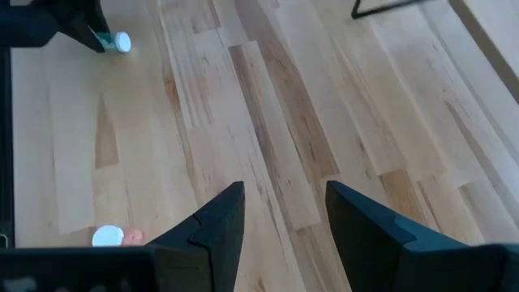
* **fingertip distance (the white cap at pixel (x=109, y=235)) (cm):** 22.9
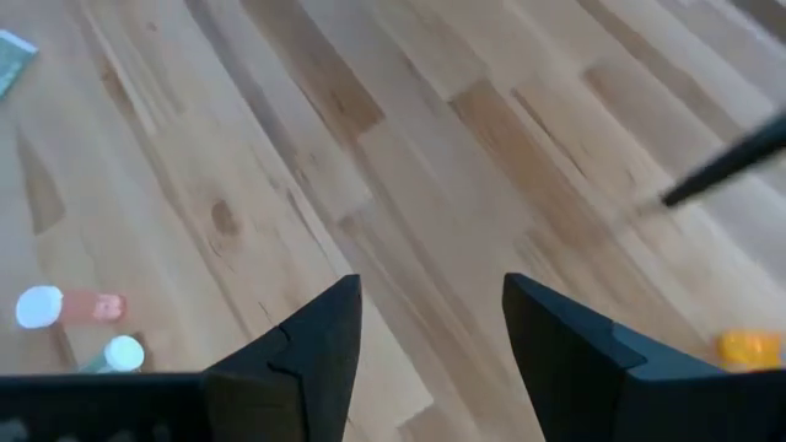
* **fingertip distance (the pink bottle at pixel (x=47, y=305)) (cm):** 28.2
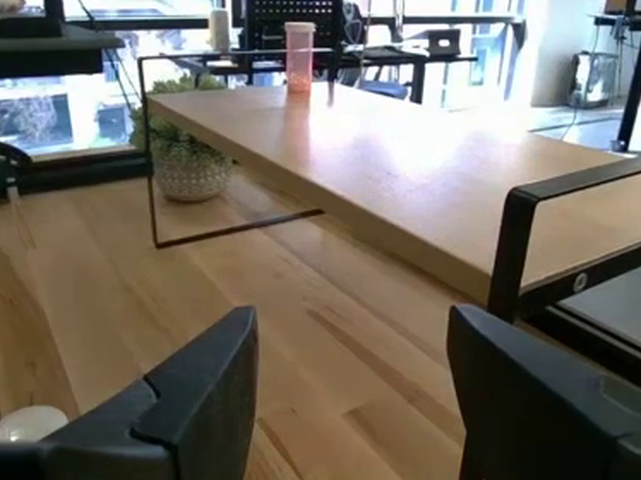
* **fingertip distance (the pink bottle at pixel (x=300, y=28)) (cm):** 43.6
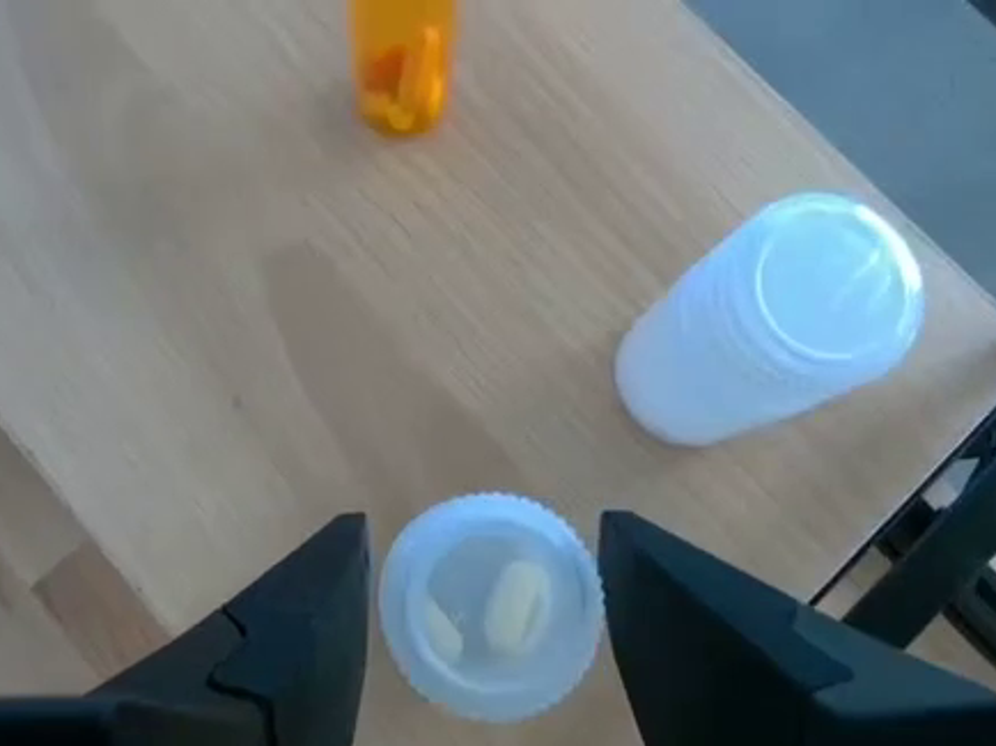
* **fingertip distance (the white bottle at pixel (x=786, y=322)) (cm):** 5.6
